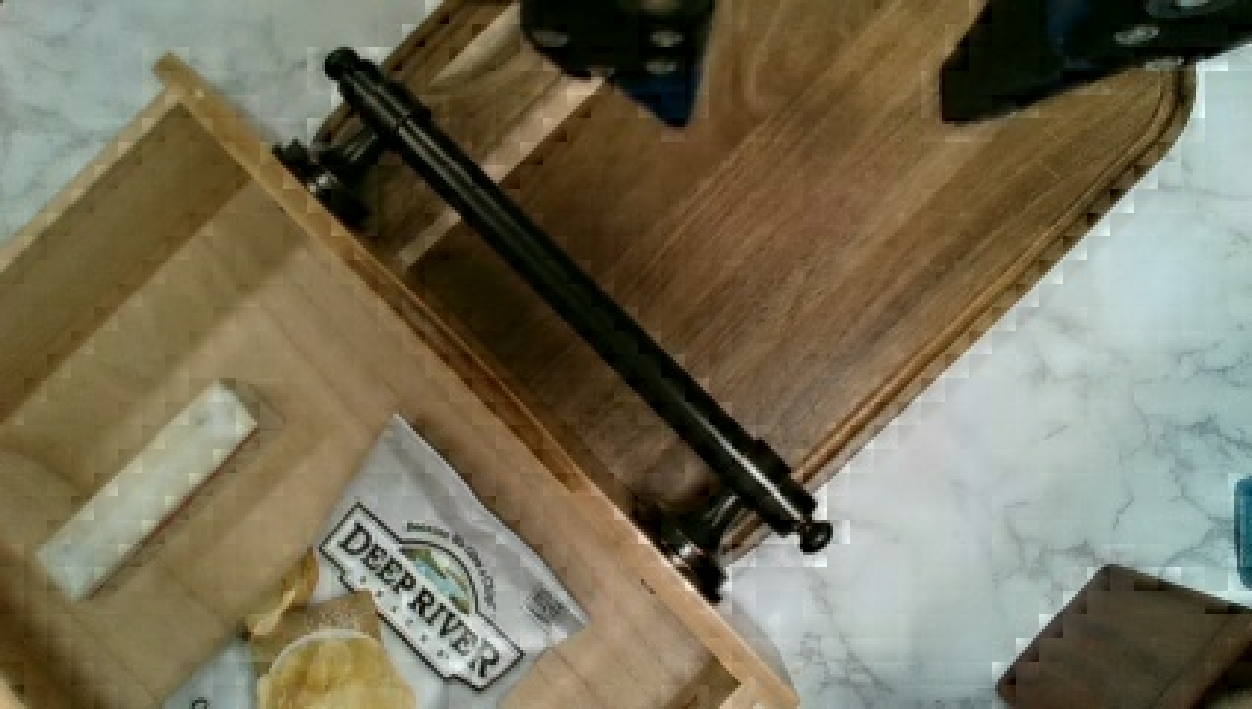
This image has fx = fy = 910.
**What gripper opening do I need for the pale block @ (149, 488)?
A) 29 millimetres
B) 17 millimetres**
A

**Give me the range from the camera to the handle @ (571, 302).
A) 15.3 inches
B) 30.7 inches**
A

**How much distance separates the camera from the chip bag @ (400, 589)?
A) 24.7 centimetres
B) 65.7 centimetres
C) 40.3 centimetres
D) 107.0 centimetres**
C

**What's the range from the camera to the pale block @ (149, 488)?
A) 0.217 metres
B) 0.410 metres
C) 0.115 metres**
B

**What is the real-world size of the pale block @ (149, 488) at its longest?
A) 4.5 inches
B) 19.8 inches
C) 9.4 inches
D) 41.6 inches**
A

